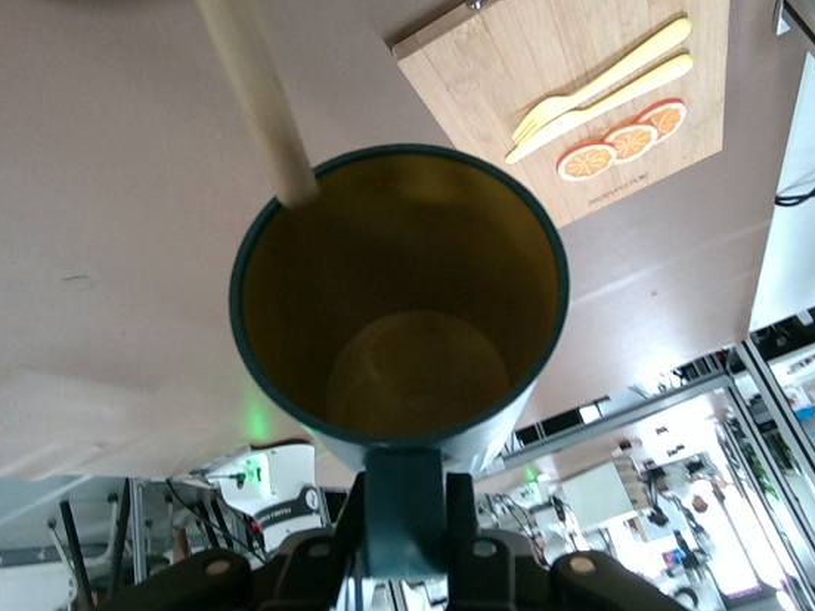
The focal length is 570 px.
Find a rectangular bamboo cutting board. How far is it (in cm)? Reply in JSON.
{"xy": [567, 16], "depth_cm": 40.4}
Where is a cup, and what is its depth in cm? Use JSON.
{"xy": [400, 300], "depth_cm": 20.3}
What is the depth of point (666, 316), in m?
1.144
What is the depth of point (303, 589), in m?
0.101
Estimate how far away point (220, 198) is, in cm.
48.5
